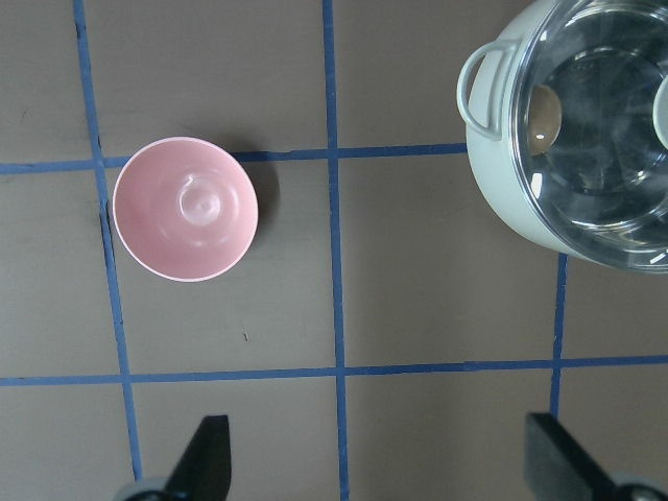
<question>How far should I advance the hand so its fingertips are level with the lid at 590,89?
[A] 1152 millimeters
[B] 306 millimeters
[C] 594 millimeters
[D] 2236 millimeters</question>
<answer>B</answer>
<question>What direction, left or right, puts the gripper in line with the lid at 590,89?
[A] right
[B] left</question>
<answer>A</answer>
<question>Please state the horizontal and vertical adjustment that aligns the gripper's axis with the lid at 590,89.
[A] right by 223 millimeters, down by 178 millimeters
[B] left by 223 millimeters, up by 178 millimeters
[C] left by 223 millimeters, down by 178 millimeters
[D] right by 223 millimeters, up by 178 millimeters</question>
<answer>D</answer>
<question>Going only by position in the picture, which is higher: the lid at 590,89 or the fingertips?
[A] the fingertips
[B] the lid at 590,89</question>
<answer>B</answer>
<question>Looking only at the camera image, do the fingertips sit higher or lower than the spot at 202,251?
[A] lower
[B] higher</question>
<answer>A</answer>
